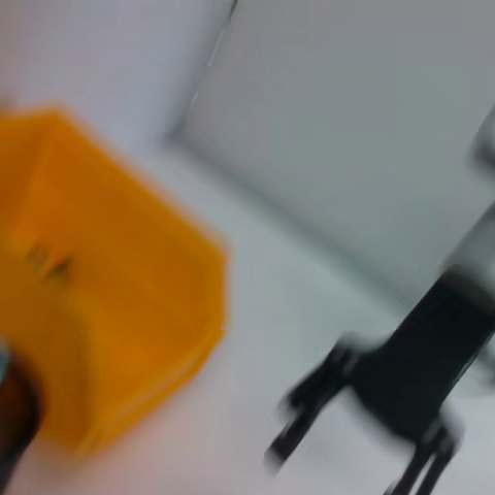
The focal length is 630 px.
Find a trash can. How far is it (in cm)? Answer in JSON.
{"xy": [93, 279], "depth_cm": 51.7}
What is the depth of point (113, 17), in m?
0.544
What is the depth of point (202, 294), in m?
0.488
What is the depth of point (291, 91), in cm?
76.7
